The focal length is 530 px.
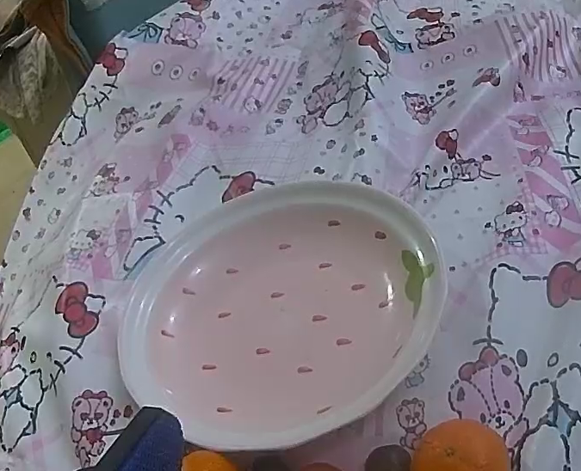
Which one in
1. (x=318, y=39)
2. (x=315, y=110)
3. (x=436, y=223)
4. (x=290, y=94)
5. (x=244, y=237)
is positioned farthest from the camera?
(x=318, y=39)

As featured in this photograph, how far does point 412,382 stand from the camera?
0.829ft

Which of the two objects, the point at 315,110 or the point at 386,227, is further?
the point at 315,110

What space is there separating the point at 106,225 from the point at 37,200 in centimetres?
15.5

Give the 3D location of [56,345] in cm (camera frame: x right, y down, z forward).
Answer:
(-15.8, 6.9, 32.4)

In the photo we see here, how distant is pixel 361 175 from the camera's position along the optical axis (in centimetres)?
38.3

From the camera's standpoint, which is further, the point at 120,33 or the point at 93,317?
the point at 120,33

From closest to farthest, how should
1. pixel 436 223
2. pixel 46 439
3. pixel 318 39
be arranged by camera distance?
1. pixel 46 439
2. pixel 436 223
3. pixel 318 39

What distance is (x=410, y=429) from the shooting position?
0.773 feet

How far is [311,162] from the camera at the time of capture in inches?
16.57

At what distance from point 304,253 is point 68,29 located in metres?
0.42

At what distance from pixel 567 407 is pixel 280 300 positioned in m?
0.19

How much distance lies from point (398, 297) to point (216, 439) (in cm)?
13.3

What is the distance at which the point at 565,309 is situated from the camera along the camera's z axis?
0.800ft

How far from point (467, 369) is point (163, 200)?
0.909 ft

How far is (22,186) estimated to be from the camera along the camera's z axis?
6.056 ft

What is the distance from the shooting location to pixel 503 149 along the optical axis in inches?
14.51

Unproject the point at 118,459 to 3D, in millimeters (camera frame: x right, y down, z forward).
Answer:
(-34, 41, 91)

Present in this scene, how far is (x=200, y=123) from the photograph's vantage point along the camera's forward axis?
0.50 m

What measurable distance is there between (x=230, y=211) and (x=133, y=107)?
25.9 centimetres

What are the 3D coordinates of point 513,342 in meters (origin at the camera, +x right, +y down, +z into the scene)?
(0.111, 0.054, 0.247)

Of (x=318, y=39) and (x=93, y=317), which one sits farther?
(x=318, y=39)

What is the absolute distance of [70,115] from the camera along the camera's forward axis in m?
0.54
